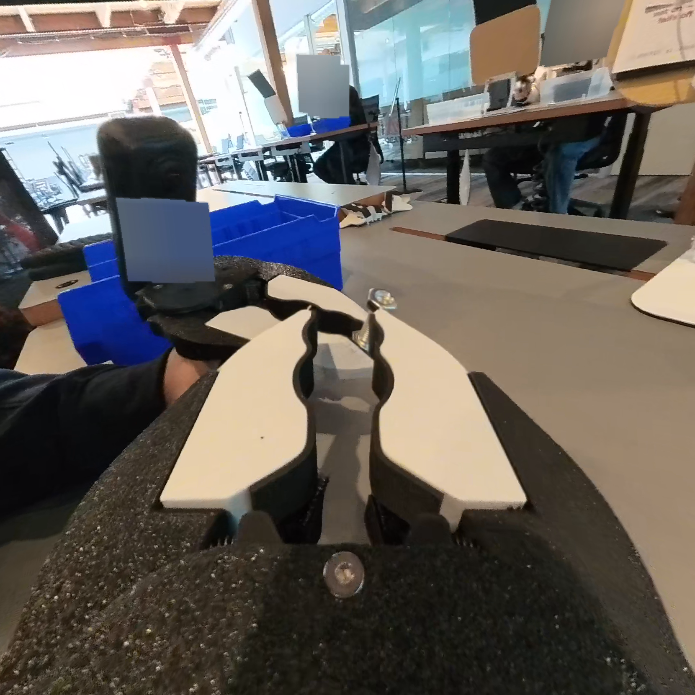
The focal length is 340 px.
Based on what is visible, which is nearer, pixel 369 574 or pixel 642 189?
pixel 369 574

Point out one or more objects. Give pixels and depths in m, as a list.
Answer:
- bolt (383, 299): 0.153 m

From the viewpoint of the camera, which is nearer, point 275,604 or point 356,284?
point 275,604

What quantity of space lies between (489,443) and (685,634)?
0.464 feet

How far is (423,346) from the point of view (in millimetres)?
103

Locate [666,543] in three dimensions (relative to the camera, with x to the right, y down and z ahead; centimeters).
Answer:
(14.3, 8.7, 15.4)

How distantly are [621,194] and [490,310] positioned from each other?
6.006ft

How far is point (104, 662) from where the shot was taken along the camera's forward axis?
41 mm

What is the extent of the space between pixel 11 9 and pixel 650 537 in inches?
300.90

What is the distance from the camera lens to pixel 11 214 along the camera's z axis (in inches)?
42.40

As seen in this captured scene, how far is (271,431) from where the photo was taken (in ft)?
0.248

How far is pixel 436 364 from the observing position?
0.096 m

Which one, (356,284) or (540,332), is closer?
(540,332)

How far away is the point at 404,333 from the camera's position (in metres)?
0.109

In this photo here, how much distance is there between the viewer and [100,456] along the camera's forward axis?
0.235 meters

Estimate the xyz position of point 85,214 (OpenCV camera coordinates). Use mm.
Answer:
(-2254, -1146, 2849)

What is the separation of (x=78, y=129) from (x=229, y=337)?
22.113 feet

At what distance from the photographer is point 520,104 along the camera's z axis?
163.8 cm
